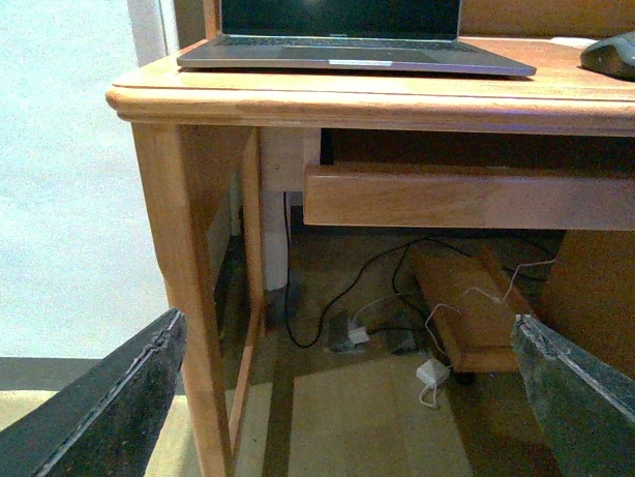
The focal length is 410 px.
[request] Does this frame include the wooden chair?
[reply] no
